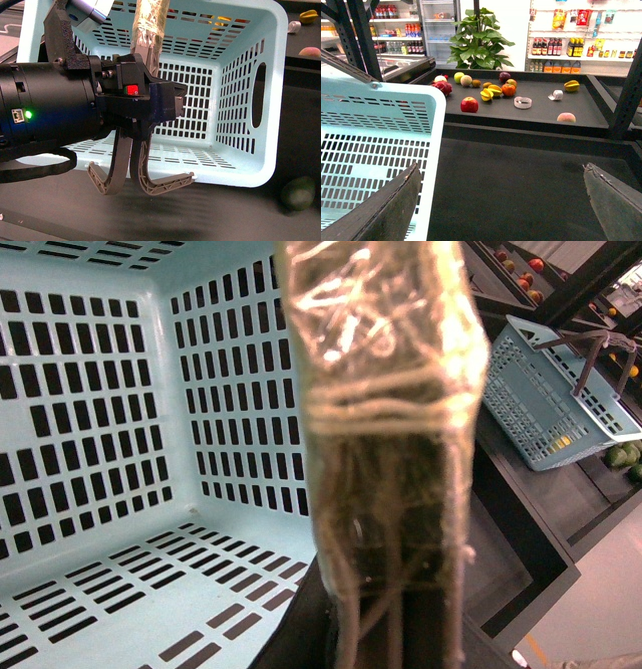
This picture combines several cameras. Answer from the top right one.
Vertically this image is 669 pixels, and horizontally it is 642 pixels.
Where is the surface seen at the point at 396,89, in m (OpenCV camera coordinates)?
(-0.149, -0.059, 0.349)

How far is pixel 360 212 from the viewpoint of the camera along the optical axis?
0.066m

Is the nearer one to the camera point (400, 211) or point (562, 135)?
point (400, 211)

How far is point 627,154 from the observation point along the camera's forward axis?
2.309ft

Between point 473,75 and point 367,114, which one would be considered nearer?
point 367,114

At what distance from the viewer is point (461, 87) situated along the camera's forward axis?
1.406 metres

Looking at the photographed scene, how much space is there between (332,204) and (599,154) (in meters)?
0.834

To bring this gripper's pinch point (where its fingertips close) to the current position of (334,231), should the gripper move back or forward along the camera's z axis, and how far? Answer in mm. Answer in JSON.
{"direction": "back", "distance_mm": 41}

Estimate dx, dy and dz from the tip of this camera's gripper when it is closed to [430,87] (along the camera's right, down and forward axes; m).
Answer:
(-0.100, -0.085, 0.253)

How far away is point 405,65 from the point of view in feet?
4.464

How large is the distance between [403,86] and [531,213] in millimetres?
468

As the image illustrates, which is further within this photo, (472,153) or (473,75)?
(473,75)

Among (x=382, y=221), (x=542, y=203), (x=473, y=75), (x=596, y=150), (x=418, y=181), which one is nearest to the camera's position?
(x=382, y=221)

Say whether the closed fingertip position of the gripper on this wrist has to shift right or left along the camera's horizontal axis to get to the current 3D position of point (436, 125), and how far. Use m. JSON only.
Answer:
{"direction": "left", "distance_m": 0.079}

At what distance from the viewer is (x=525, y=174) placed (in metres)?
0.676

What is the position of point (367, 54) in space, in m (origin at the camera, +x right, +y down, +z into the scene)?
(-0.481, -0.287, 0.835)

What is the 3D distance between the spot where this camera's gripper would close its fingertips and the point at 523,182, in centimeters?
58.7

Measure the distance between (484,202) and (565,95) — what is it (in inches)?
36.69

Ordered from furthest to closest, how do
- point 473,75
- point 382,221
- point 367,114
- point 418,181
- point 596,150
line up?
point 473,75 > point 596,150 > point 367,114 > point 418,181 > point 382,221

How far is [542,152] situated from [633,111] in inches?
13.26

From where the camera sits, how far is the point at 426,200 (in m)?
0.267

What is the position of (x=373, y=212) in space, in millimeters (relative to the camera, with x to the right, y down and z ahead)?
(-36, 30, 66)

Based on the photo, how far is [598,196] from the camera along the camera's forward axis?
0.088 metres

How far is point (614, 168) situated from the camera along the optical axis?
68.2 centimetres

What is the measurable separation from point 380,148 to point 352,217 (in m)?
0.475

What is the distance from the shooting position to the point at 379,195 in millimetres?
75

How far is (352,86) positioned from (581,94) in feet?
4.120
